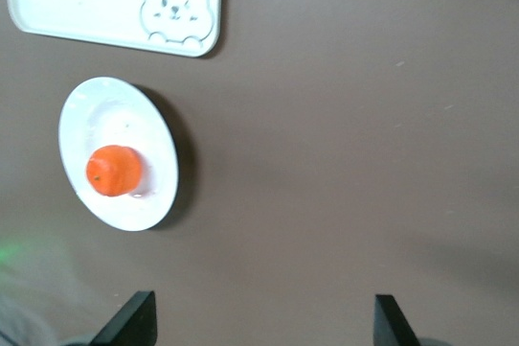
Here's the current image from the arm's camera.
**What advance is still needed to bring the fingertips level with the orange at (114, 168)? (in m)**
0.351 metres.

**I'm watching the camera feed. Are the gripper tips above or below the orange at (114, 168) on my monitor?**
Below.

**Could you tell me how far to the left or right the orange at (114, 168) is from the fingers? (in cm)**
Left 23.1 centimetres.

